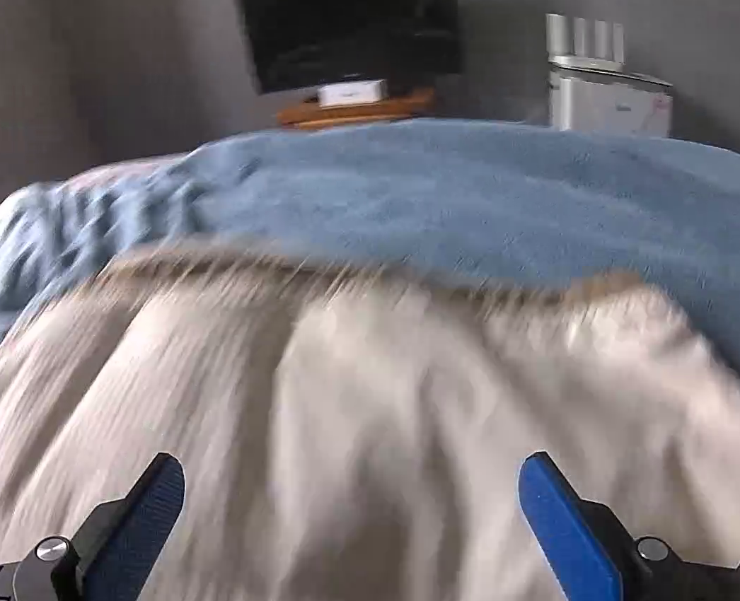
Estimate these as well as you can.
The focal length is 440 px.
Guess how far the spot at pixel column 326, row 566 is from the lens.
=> 10.4 centimetres.
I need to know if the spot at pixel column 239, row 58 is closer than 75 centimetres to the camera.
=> No.
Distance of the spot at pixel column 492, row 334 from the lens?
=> 18.1 centimetres.
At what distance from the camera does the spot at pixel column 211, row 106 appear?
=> 156.8 centimetres.
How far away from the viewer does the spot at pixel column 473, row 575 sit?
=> 10.3 centimetres.
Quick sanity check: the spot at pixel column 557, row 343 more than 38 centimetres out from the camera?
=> No.
